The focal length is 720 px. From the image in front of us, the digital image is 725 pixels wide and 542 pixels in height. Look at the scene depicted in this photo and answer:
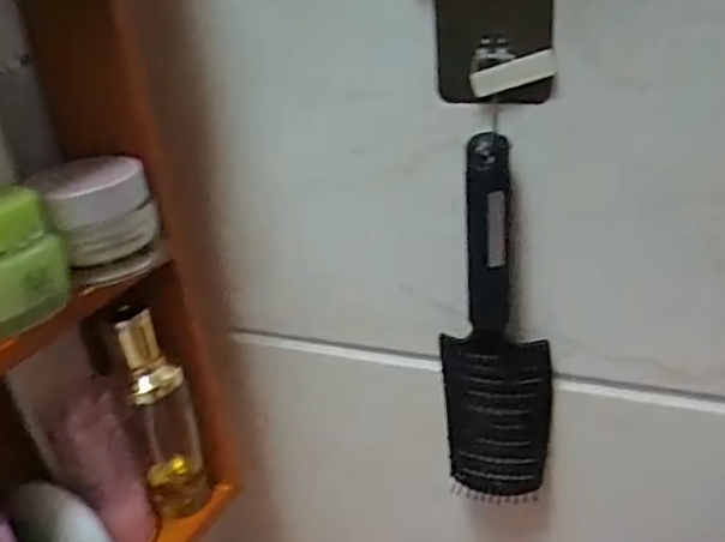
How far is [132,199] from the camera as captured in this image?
389 millimetres

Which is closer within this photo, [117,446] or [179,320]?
[117,446]

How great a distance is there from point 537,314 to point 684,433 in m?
0.133

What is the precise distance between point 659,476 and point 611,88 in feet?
0.888

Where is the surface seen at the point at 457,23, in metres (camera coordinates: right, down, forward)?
(0.050, -0.131, 0.381)

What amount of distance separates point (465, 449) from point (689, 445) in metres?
0.146

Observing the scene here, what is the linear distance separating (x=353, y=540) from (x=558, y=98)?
18.28 inches

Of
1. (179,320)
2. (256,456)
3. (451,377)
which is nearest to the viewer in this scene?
(451,377)

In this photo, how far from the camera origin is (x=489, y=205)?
0.408 metres

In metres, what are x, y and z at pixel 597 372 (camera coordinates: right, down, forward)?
(0.151, 0.065, 0.465)

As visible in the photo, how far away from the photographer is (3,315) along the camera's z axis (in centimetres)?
34.5

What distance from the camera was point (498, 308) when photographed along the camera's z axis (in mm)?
438

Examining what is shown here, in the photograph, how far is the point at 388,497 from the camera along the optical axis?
0.646 metres

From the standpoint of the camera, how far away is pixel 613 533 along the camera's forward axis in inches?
21.13

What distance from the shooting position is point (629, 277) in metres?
0.435

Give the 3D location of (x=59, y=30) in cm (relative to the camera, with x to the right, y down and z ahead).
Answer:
(-18.4, -14.6, 44.0)

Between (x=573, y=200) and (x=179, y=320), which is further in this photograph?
(x=179, y=320)

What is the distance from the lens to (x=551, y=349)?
1.506ft

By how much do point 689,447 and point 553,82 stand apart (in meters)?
0.260

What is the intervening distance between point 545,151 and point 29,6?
1.032 ft

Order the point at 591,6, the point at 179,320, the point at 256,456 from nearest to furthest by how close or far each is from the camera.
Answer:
the point at 591,6
the point at 179,320
the point at 256,456

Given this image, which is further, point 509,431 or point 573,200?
point 509,431

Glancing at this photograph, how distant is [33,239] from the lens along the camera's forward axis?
35.6 centimetres
